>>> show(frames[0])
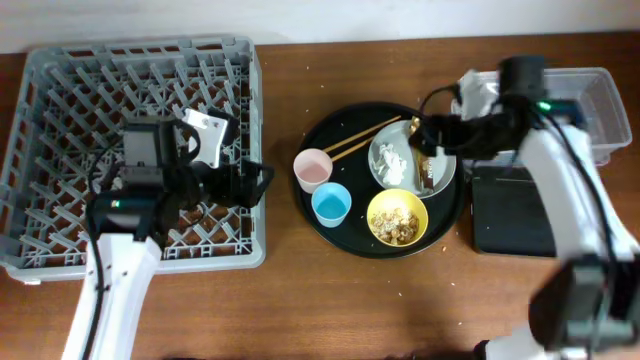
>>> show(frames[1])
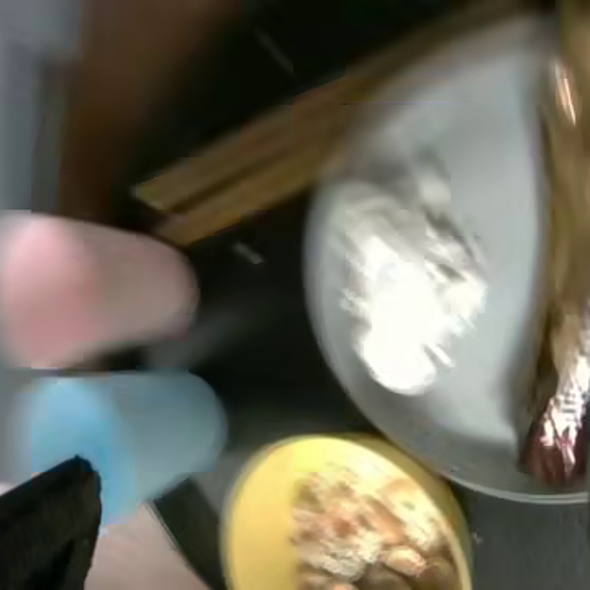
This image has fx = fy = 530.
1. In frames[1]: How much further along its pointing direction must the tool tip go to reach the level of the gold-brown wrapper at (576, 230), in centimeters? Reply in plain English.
Around 14.5 centimeters to go.
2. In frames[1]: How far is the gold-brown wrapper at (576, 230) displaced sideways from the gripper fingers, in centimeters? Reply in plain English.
My estimate is 9.9 centimeters right.
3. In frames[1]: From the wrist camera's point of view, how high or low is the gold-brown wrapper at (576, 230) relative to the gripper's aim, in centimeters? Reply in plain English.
Just 0.2 centimeters up.
